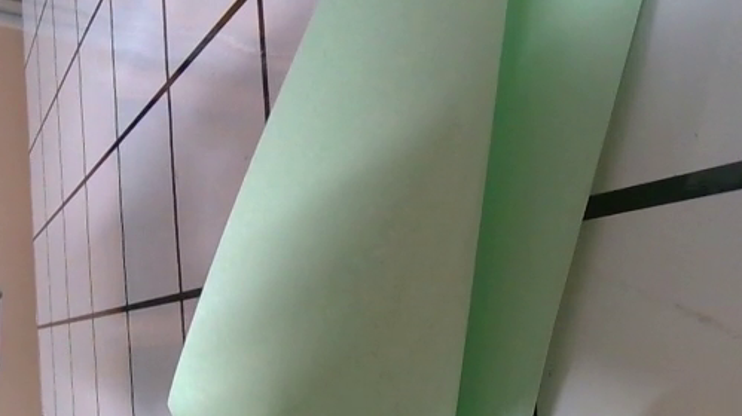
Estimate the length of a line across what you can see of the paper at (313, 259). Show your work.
Real span ≈ 4.7 cm
Edges: (219, 247), (470, 279)
Span in pixels = √((470 - 219)² + (279 - 247)²) = 253 px
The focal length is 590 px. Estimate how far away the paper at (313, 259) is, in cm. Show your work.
Distance = focal length · real span / span in pixels = 590 · 4.7 / 253 = 11.0 cm
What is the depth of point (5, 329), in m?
0.682
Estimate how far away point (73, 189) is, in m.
0.466
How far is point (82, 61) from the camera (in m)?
0.425
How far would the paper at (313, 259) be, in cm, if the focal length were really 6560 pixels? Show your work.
Distance = focal length · real span / span in pixels = 6560 · 4.7 / 253 = 121.9 cm
